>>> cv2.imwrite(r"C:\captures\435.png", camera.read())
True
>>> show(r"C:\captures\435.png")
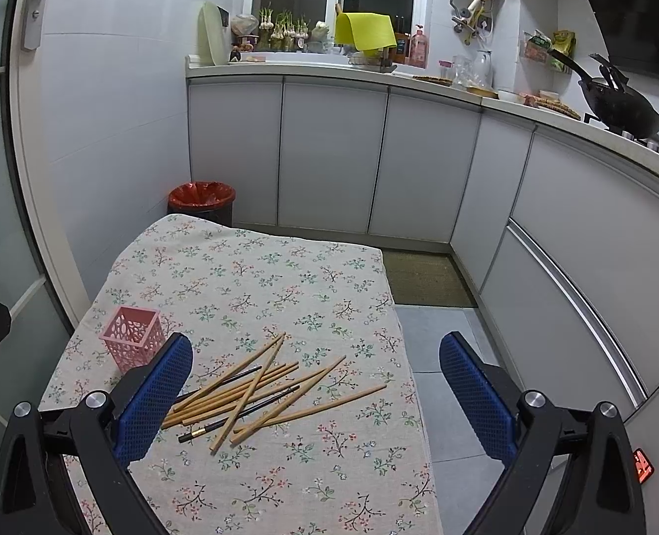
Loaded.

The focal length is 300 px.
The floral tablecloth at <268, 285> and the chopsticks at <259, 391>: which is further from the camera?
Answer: Between the chopsticks at <259, 391> and the floral tablecloth at <268, 285>, the one that lies farther from the camera is the floral tablecloth.
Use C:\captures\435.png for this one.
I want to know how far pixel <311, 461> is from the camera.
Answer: Along the camera's viewing axis, pixel <311, 461> is 33.4 centimeters out.
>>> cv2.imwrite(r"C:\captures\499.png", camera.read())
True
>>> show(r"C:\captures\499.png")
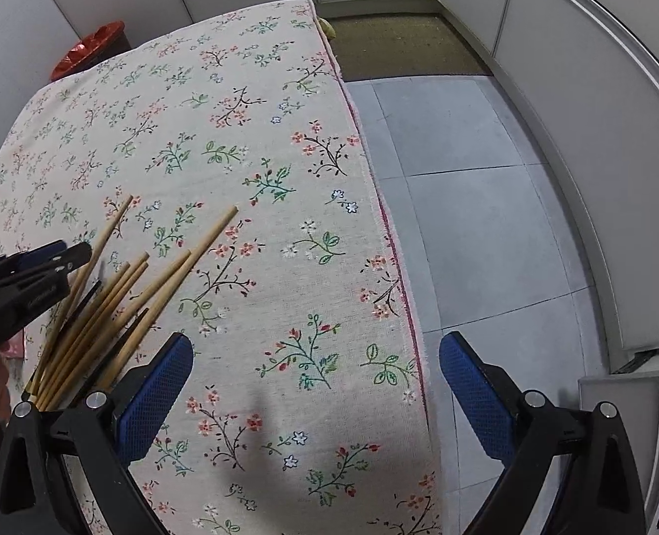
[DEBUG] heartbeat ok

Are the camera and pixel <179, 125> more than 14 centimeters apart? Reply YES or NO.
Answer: YES
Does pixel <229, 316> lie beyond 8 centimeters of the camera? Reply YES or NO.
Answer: YES
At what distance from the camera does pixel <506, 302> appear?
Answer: In camera coordinates, pixel <506, 302> has a depth of 47.6 centimeters.
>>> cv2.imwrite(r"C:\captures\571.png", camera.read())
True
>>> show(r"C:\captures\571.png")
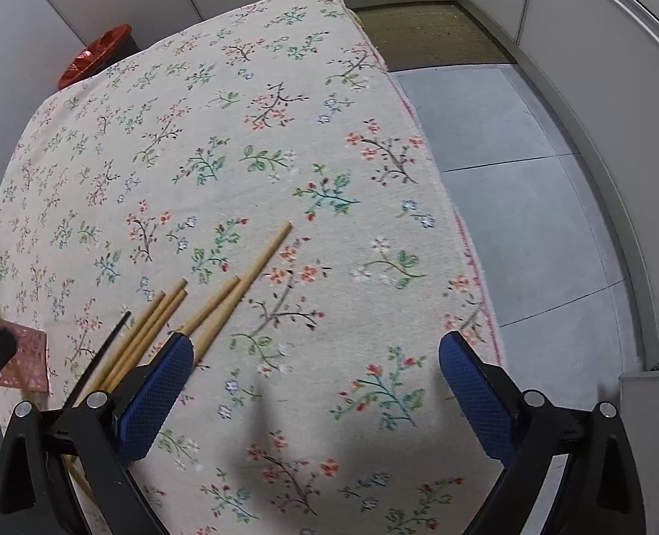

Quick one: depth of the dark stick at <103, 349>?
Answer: Measured from the camera, the dark stick at <103, 349> is 19.3 centimeters away.
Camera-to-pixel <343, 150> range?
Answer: Measured from the camera, pixel <343, 150> is 19.9 centimeters away.
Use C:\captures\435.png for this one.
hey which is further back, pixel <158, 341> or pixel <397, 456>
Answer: Checking pixel <158, 341> against pixel <397, 456>, the farther from the camera turns out to be pixel <158, 341>.
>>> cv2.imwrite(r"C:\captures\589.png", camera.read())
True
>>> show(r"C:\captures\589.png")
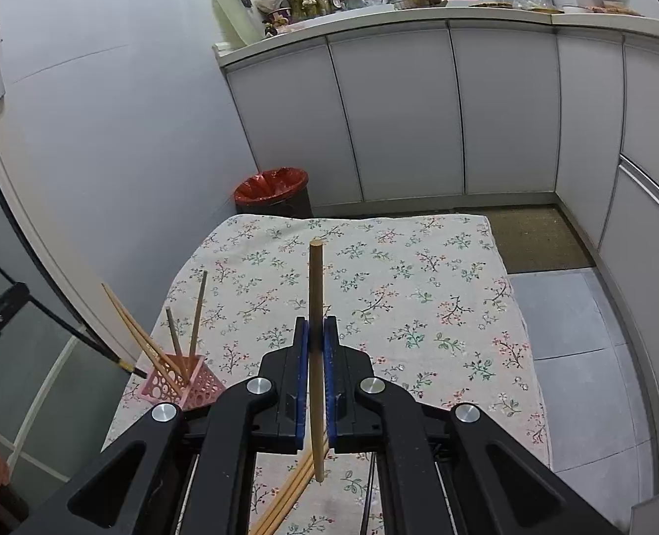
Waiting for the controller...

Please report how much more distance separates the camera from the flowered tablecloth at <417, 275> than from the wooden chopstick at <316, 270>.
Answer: The front-to-back separation from the wooden chopstick at <316, 270> back to the flowered tablecloth at <417, 275> is 36.7 centimeters.
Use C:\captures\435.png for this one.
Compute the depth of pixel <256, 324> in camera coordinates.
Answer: From where the picture was taken, pixel <256, 324> is about 53.2 centimeters away.
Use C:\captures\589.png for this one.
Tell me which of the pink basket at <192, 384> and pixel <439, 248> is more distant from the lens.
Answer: Given the pink basket at <192, 384> and pixel <439, 248>, the farther one from the lens is pixel <439, 248>.
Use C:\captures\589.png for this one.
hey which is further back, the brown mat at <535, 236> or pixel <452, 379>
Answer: As for the brown mat at <535, 236> and pixel <452, 379>, the farther away is the brown mat at <535, 236>.
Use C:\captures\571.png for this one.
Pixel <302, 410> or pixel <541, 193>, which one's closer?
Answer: Of pixel <541, 193> and pixel <302, 410>, the shallower in depth is pixel <302, 410>.
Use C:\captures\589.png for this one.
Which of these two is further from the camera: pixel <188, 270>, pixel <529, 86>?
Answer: Between pixel <188, 270> and pixel <529, 86>, the object deeper in the scene is pixel <529, 86>.
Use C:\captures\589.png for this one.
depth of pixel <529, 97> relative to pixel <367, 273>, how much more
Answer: Behind pixel <367, 273>, at a greater camera distance, sits pixel <529, 97>, by 23.0 centimeters.
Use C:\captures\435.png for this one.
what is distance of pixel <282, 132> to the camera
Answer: Judging by eye, pixel <282, 132> is 108.6 centimeters from the camera.
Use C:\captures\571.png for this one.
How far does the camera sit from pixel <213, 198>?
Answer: The estimated depth of pixel <213, 198> from the camera is 20.9 centimeters.
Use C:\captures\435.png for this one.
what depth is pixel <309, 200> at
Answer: The z-distance from the camera to pixel <309, 200> is 124.7 centimeters.
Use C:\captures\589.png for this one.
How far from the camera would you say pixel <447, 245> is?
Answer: Relative to the camera, pixel <447, 245> sits at a depth of 51.5 centimeters.
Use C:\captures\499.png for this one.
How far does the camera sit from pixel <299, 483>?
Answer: Pixel <299, 483> appears at a camera distance of 15.2 centimeters.
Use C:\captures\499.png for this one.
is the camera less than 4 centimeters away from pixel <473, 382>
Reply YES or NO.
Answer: NO
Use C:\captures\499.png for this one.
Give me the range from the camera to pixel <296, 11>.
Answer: The range from the camera to pixel <296, 11> is 29.7 centimeters.
